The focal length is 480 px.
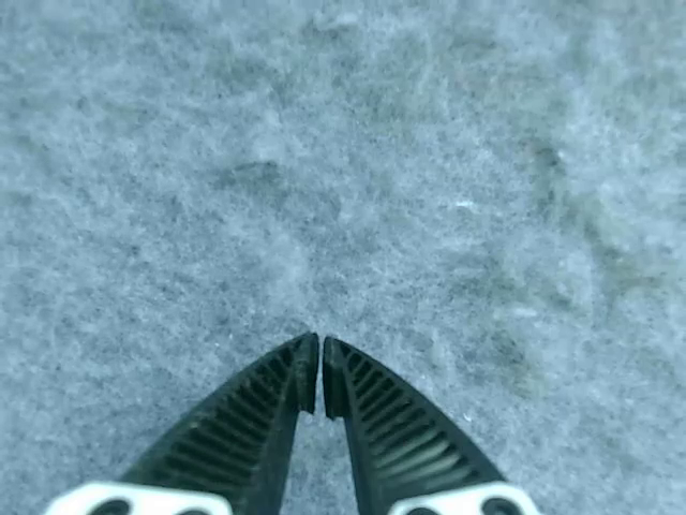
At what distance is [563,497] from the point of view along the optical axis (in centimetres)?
12.4

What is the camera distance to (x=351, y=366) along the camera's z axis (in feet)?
0.369

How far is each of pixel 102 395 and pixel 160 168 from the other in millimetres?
65

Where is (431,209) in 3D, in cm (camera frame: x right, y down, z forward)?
(2.1, -1.4, 13.7)

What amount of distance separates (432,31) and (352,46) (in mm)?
24

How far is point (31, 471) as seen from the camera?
13.0 centimetres

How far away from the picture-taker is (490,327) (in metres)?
0.131

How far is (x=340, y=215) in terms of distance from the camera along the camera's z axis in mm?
138

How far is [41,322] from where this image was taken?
0.447 feet

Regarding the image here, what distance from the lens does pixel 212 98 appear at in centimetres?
14.4

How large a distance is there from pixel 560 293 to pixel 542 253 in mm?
12

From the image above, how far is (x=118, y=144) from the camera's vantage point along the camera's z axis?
0.469 feet

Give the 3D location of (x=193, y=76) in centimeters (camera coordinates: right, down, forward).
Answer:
(-4.9, -5.4, 14.5)

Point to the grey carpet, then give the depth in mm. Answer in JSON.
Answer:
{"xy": [429, 161], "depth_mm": 139}
